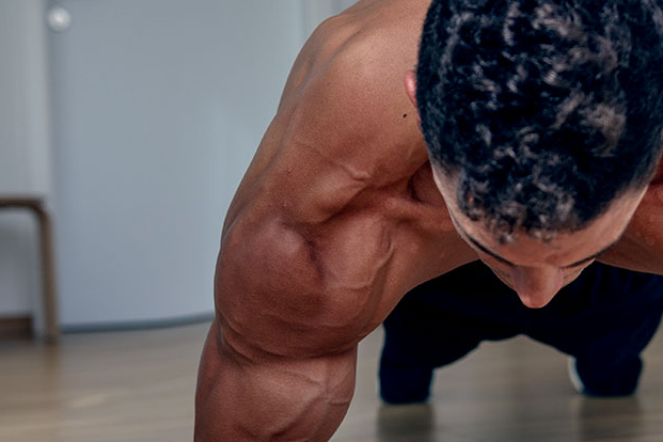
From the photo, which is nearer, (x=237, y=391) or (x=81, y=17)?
(x=237, y=391)

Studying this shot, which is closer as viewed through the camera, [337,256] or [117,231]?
[337,256]

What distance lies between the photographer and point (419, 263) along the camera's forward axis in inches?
39.8

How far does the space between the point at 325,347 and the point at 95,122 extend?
3.50m

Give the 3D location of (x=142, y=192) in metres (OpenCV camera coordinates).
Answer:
(-0.70, -0.10, 4.40)

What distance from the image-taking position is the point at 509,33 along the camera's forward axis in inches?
23.9

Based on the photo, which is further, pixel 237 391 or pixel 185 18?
pixel 185 18

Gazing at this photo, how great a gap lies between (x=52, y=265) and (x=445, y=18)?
11.2ft

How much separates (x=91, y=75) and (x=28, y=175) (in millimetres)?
438

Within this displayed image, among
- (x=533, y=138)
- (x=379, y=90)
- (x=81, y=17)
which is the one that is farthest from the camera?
(x=81, y=17)

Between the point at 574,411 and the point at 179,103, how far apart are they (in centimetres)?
281

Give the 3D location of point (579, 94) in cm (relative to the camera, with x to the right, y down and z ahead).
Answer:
(13, -7, 60)

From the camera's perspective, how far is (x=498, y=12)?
0.62 m

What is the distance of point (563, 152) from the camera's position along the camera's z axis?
0.61 m

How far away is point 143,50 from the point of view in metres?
4.38

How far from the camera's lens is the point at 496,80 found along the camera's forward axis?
0.61 metres

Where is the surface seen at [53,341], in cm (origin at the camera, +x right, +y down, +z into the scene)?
(-91, 40, 386)

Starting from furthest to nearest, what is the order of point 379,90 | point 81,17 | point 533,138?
1. point 81,17
2. point 379,90
3. point 533,138

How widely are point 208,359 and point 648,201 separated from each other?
1.36 ft

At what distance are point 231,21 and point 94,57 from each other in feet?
1.73

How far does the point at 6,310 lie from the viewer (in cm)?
424

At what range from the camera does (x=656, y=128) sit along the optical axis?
642mm

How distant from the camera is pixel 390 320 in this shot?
5.89ft
